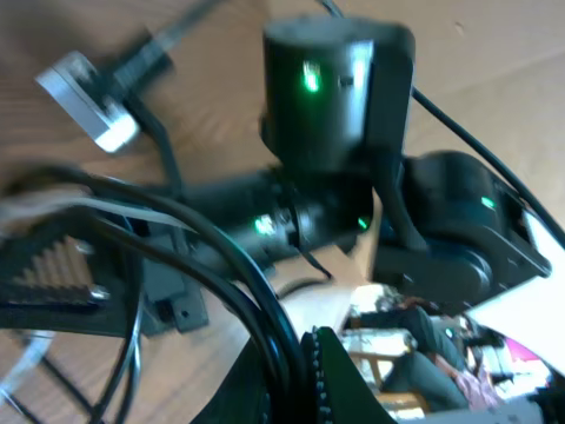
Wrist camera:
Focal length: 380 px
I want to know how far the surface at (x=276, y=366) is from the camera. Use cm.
7.5 cm.
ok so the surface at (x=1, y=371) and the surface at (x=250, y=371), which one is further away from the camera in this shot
The surface at (x=1, y=371).
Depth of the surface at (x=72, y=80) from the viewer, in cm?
17.3 cm.
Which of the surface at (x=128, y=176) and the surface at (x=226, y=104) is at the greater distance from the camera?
The surface at (x=226, y=104).
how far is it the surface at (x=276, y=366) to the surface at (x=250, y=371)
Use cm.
0.7 cm.
